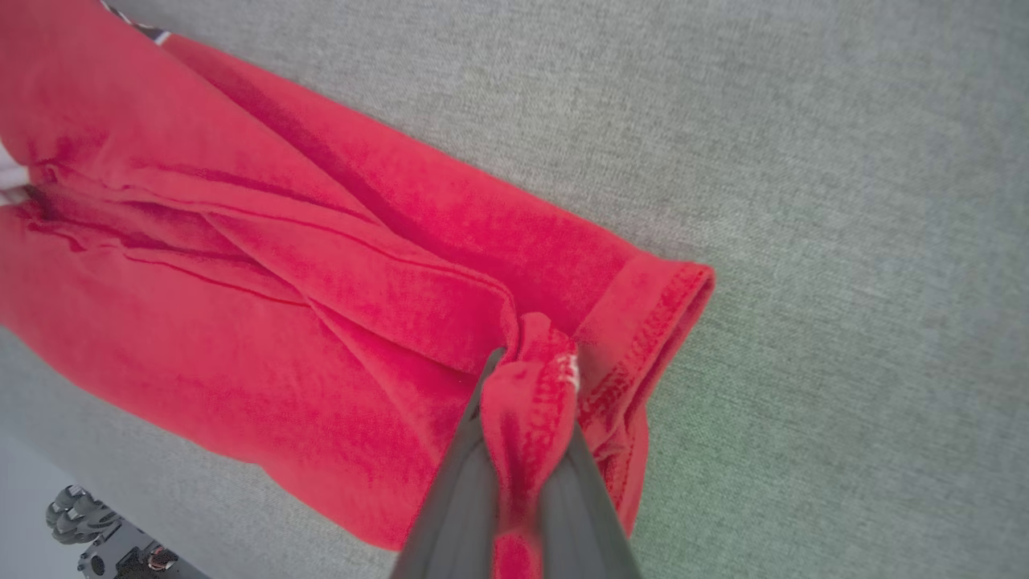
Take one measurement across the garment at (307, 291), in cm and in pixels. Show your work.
True size ≈ 12.8 cm
Edge pixels: (235, 457), (382, 124)
Size in pixels = √((382 - 235)² + (457 - 124)²) = 364 px
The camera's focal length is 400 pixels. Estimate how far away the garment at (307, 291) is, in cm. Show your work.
Distance from the camera = focal length × true size / size in pixels = 400 × 12.8 / 364 = 14.1 cm
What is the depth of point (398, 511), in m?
0.124
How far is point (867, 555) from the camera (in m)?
0.109
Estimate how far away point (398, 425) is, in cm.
12.4
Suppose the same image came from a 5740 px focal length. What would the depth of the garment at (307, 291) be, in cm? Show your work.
Distance from the camera = focal length × true size / size in pixels = 5740 × 12.8 / 364 = 201.8 cm
